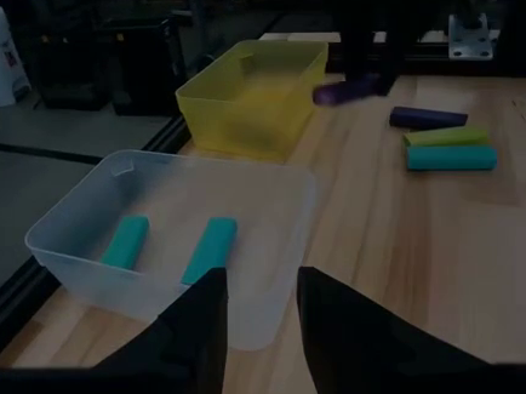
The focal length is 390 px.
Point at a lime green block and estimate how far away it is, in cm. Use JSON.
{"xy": [466, 135], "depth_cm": 38.3}
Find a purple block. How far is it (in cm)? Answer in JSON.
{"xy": [415, 119], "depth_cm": 42.7}
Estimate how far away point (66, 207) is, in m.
0.304
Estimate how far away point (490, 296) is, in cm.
26.6
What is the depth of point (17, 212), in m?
1.891
